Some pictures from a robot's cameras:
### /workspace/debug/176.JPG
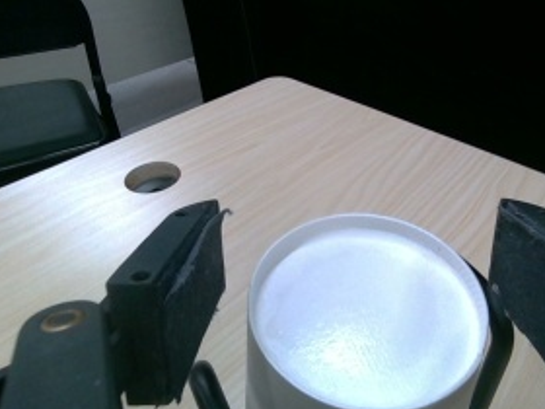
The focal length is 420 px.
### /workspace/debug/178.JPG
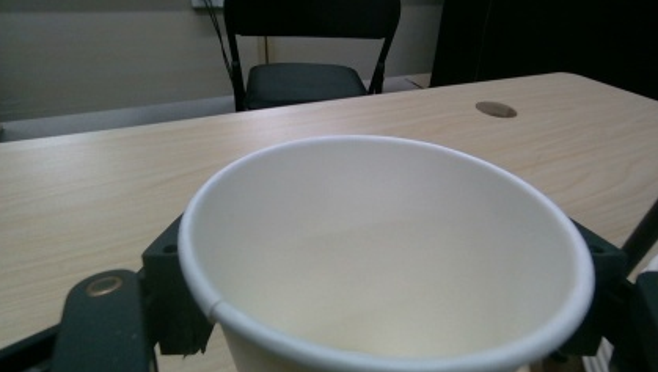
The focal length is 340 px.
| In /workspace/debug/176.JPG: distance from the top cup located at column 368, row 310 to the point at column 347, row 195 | 270 mm |
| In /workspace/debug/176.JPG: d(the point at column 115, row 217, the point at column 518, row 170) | 370 mm |
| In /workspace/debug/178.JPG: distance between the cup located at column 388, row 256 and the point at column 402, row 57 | 1703 mm |
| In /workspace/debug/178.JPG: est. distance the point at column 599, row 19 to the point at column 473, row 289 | 1317 mm |
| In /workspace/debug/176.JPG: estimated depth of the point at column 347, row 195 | 368 mm |
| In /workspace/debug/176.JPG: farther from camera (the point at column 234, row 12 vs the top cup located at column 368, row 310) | The point at column 234, row 12 |
